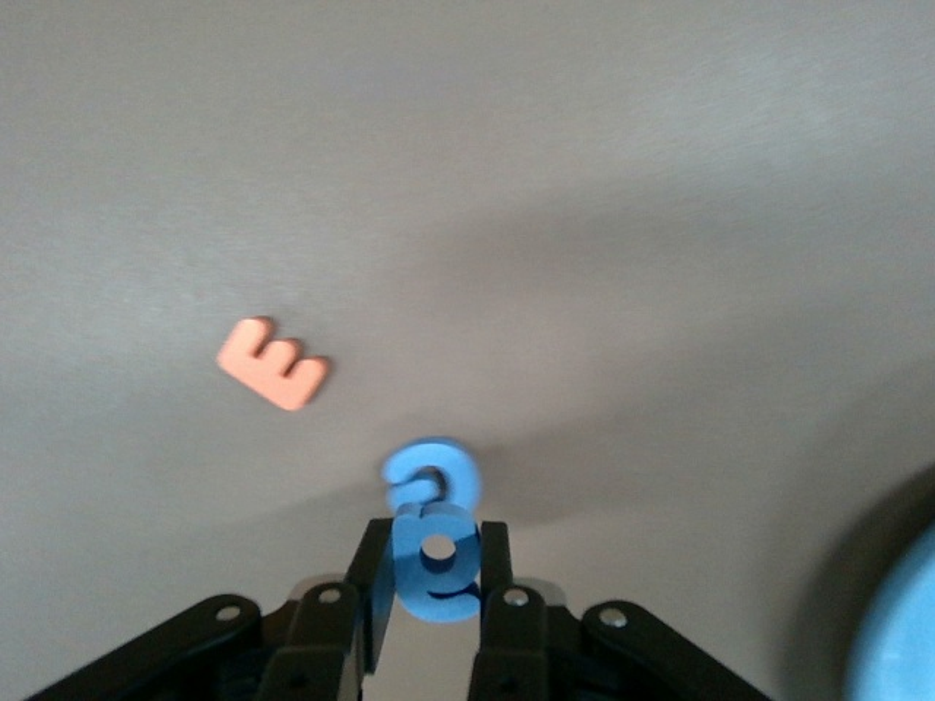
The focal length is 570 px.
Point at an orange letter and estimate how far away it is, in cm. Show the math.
Pixel: (260, 364)
Opposite edges: (231, 335), (314, 392)
Apparent size = √((314 - 231)² + (392 - 335)²) = 101 px
Real size ≈ 3.3 cm
Distance = focal length · real size / apparent size = 570 · 3.3 / 101 = 18.6 cm
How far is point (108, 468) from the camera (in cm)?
20.3
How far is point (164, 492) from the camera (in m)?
0.205
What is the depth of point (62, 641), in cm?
21.5
